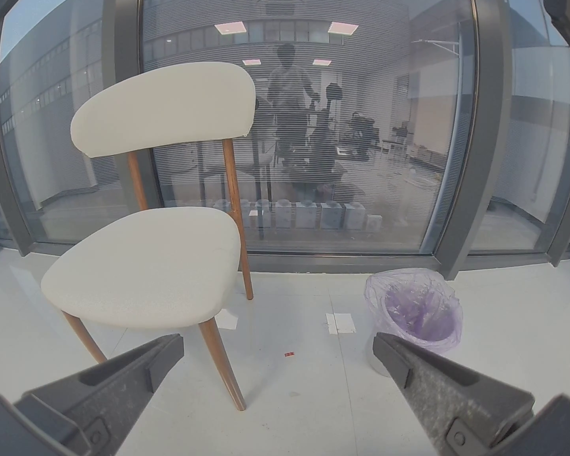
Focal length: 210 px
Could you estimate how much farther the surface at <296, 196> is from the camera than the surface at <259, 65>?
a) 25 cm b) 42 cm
a

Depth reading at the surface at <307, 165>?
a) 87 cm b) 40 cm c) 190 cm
a

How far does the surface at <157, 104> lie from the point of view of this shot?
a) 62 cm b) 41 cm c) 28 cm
b

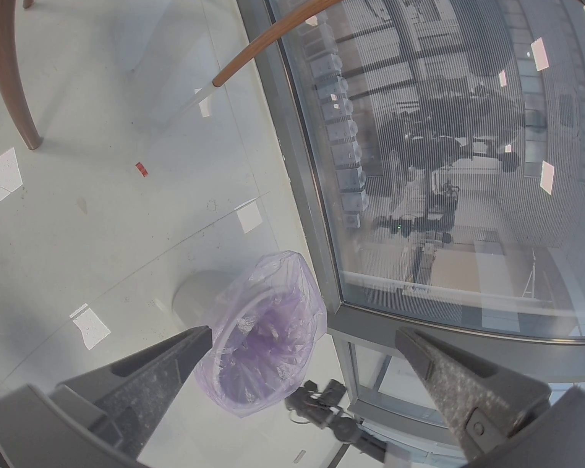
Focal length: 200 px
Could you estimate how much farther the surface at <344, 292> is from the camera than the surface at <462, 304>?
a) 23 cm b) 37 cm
b

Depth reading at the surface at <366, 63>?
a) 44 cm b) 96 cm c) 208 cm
a

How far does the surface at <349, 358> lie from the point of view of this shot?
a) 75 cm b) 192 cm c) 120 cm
c

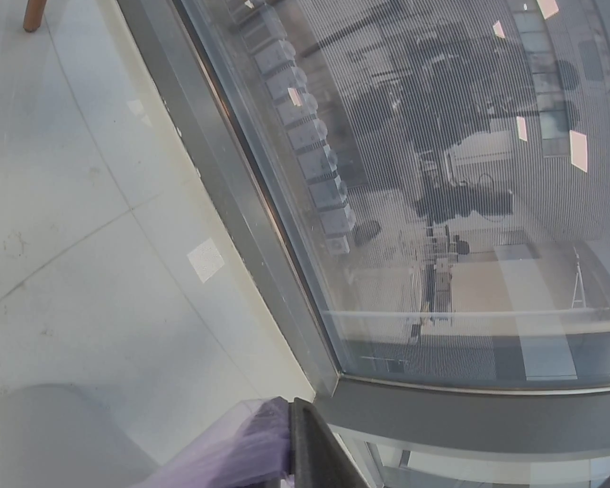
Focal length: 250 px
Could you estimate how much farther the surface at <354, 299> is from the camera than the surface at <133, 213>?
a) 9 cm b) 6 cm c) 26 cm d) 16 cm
c

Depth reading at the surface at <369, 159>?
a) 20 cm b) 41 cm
b

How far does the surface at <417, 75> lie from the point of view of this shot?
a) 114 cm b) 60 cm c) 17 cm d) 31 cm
d

